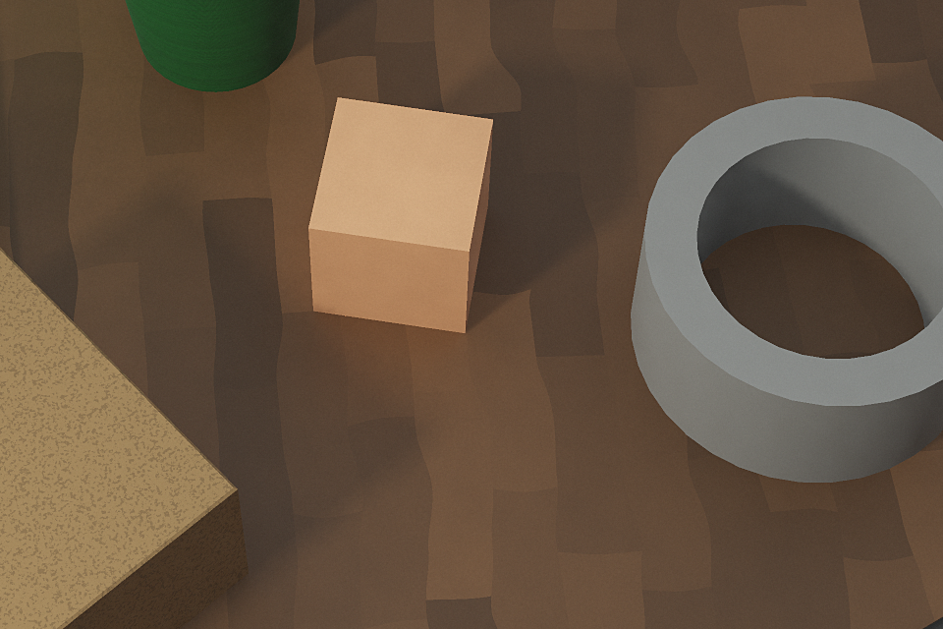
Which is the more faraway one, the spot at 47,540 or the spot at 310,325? The spot at 310,325
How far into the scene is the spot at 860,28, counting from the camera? 796 millimetres
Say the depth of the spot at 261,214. 752 millimetres
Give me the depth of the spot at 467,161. 707 millimetres
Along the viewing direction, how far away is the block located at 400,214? 697 millimetres
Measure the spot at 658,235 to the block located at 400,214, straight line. 76 millimetres
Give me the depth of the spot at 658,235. 695 millimetres
